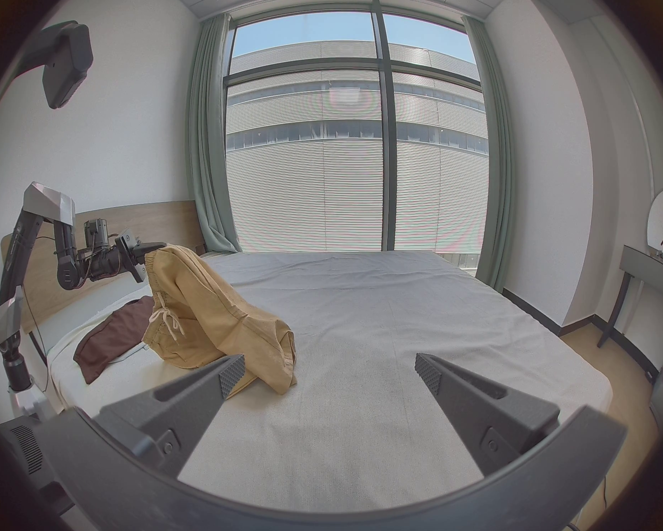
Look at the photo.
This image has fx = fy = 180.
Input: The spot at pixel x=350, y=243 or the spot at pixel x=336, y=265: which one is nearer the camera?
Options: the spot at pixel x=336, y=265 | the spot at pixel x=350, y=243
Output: the spot at pixel x=336, y=265
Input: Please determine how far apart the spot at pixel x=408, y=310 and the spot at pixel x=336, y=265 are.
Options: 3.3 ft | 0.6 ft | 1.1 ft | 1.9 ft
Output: 1.9 ft
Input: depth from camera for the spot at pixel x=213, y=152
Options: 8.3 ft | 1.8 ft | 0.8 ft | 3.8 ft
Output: 3.8 ft
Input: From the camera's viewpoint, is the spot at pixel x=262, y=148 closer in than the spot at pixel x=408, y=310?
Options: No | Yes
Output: No
